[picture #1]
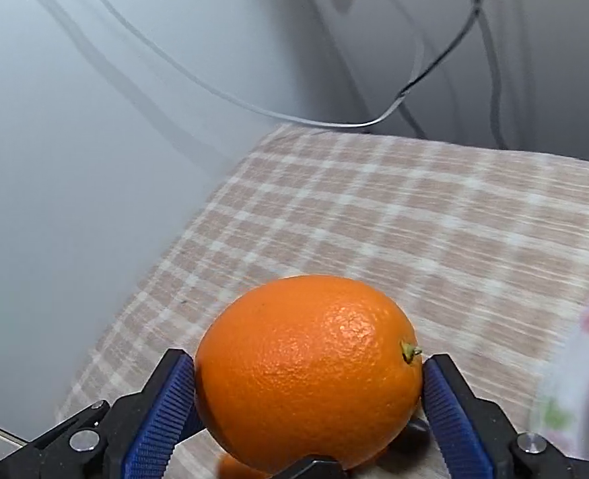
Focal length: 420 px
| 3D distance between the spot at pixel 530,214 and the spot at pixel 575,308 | 7.7 cm. |
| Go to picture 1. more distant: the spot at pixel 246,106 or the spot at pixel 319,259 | The spot at pixel 246,106. |
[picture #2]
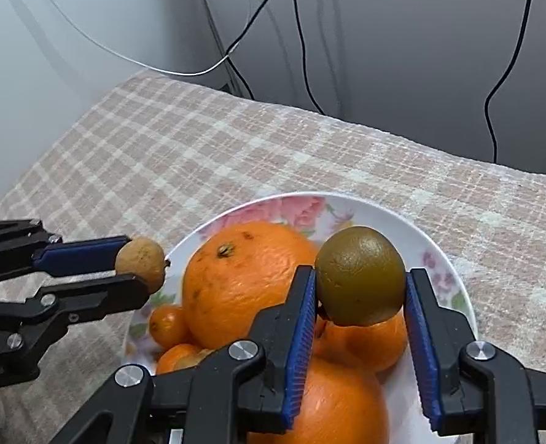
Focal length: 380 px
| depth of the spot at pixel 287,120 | 31.8 cm. |
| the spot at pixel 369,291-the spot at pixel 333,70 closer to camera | The spot at pixel 369,291. |
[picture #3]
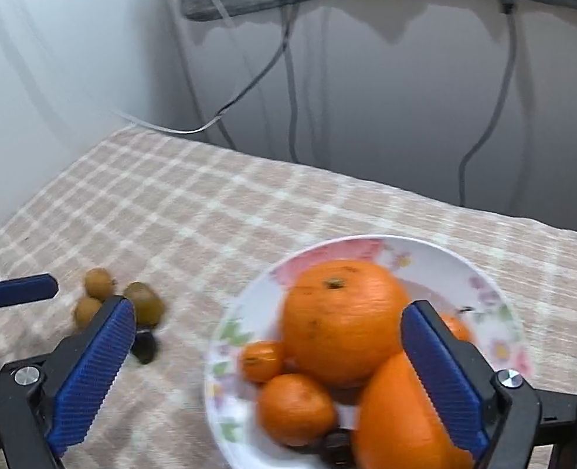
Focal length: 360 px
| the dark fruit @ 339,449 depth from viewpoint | 15.3 cm. |
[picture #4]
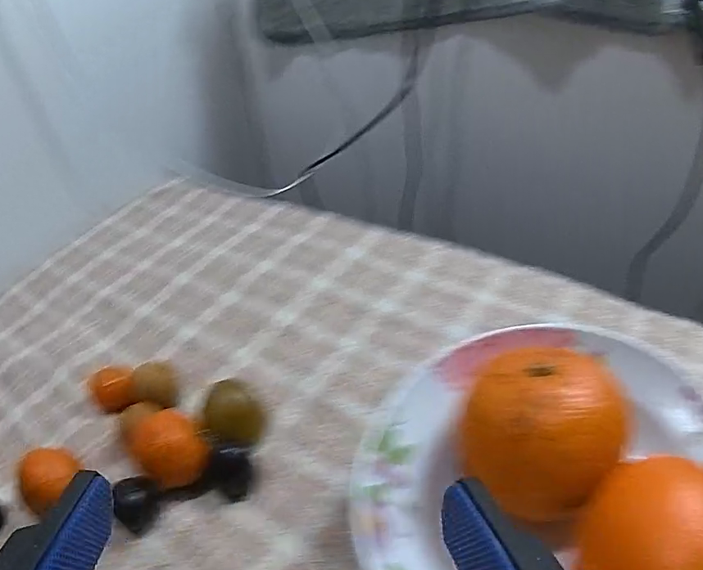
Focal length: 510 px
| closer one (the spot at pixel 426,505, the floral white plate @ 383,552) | The floral white plate @ 383,552. |
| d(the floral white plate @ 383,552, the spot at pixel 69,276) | 34.8 cm. |
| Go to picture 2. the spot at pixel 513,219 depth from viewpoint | 19.4 cm. |
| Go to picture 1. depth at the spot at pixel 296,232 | 34.8 cm. |
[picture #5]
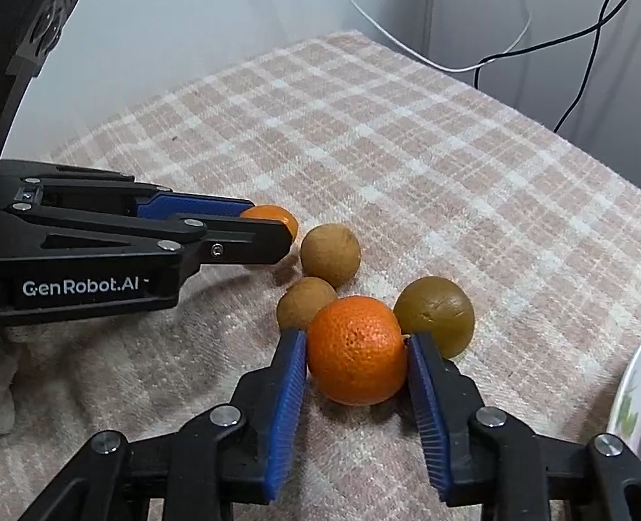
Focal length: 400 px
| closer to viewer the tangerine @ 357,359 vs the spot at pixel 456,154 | The tangerine @ 357,359. |
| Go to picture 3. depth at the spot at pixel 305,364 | 17.2 cm. |
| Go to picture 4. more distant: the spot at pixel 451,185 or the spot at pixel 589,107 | The spot at pixel 451,185. |
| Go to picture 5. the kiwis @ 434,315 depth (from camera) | 14.0 cm. |
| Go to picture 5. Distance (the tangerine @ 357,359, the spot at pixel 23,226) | 10.9 cm. |
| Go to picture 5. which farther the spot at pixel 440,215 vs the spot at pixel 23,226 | The spot at pixel 440,215. |
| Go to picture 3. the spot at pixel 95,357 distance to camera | 8.2 cm. |
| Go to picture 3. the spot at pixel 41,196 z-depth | 38.9 cm. |
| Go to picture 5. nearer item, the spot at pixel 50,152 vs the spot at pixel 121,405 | The spot at pixel 121,405. |
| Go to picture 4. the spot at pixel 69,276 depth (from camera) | 37.7 cm. |
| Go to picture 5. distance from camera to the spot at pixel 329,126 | 26.0 cm. |
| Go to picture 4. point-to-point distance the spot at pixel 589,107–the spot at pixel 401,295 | 24.9 cm. |
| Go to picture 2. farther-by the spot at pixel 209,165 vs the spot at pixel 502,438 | 26.3 cm. |
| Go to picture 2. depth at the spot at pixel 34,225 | 19.5 cm. |
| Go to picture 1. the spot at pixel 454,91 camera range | 45.2 cm. |
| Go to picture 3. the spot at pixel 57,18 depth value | 33.9 cm. |
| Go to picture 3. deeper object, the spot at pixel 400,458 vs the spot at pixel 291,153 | The spot at pixel 291,153. |
